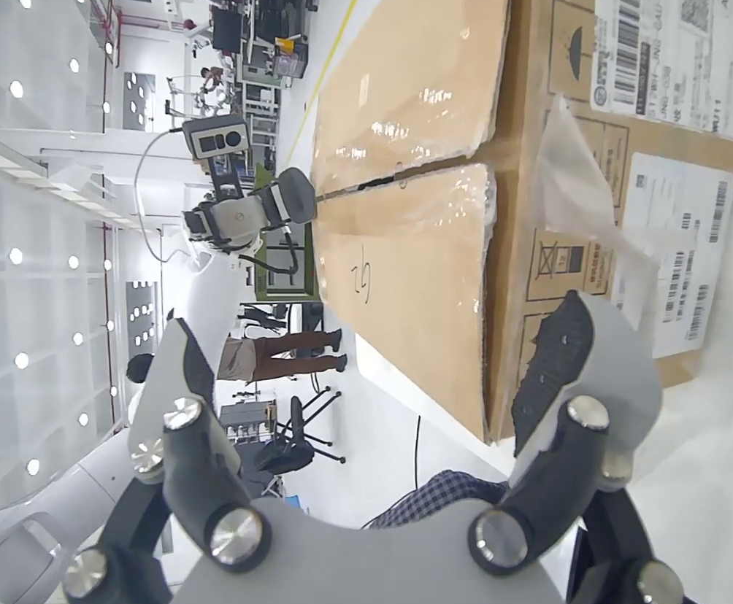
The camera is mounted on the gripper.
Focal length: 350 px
1. Between the box at 409,144 and the point at 261,344, how far is it?
290.8cm.
2. Could you estimate how far the box at 409,144 is from the camera?
18.6cm.
3. What distance is the point at 636,238 from the camera at?
16.1cm.
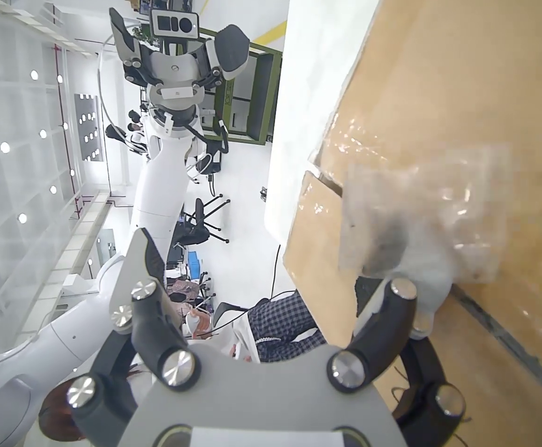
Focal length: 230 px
4. Between the box at 449,70 and the point at 85,216, how far is it?
727.5cm.
5. Could you estimate how far the box at 449,70 is from the camera?
8.4cm.
6. What distance is the point at 292,362 from the camera at?
6.2cm.
